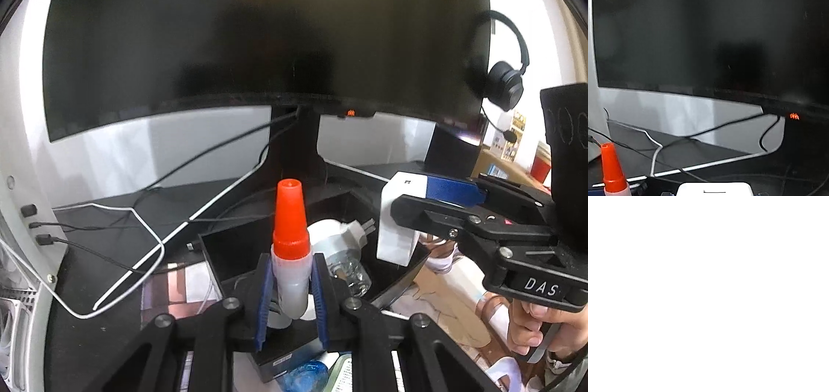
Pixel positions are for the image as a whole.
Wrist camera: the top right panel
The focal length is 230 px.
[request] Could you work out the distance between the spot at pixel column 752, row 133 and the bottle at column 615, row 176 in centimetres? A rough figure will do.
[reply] approx. 49 centimeters
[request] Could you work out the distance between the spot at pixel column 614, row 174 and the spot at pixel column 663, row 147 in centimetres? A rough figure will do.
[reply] approx. 34 centimeters
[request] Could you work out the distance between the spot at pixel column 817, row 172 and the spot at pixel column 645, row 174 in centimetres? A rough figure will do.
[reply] approx. 31 centimeters
